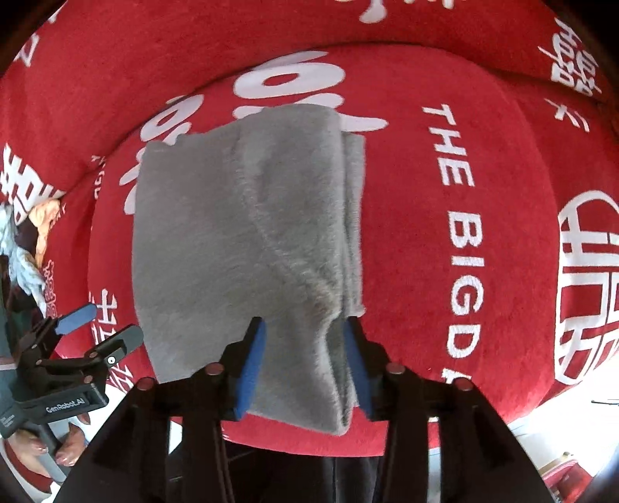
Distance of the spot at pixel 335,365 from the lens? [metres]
About 0.166 metres
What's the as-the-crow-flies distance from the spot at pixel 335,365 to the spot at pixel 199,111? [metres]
About 0.375 metres
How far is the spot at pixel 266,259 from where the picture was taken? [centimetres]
About 17.0 centimetres
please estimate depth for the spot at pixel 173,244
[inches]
About 7.4 inches
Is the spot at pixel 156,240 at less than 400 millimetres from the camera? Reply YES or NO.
YES
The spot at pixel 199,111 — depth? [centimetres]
About 28.2 centimetres
